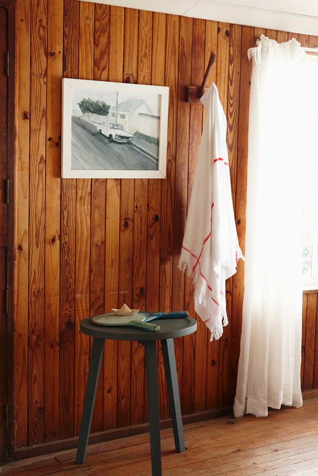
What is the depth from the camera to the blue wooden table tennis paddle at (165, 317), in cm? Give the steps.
Edges: (142, 320), (188, 315)
Real size across the view ≈ 21.3 cm
Size in the image = √((188 - 142)² + (320 - 315)²) = 46 px
Focal length ≈ 520 px
Distance from the camera = focal length × real size / size in the image = 520 × 21.3 / 46 = 240.8 cm
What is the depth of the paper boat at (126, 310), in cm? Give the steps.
Edges: (111, 309), (139, 309)
Real size across the view ≈ 12.7 cm
Size in the image = 139 - 111 = 28 px
Distance from the camera = focal length × real size / size in the image = 520 × 12.7 / 28 = 235.9 cm
